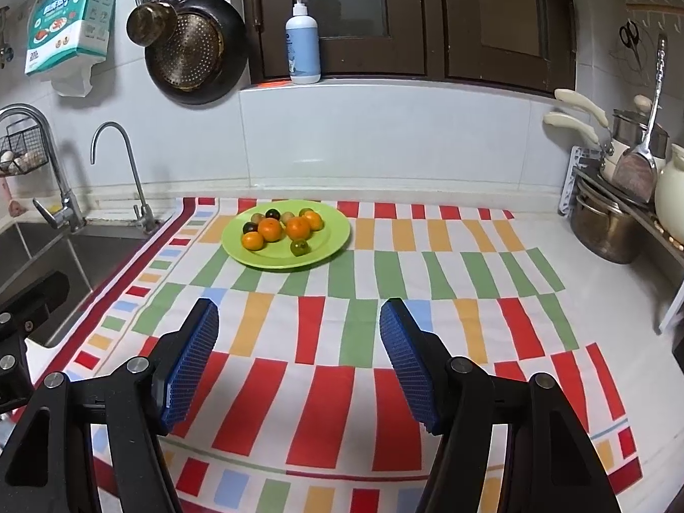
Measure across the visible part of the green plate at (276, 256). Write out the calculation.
True span ≈ 22.0 cm
Edges: (221, 242), (350, 227)
Span in pixels = √((350 - 221)² + (242 - 227)²) = 130 px
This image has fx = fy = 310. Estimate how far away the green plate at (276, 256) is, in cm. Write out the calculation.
Distance = focal length · true span / span in pixels = 310 · 22.0 / 130 = 52.5 cm
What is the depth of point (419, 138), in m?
0.548
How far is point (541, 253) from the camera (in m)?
0.411
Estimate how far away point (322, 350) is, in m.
0.326
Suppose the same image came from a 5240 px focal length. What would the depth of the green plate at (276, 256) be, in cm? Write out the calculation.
Distance = focal length · true span / span in pixels = 5240 · 22.0 / 130 = 886.8 cm
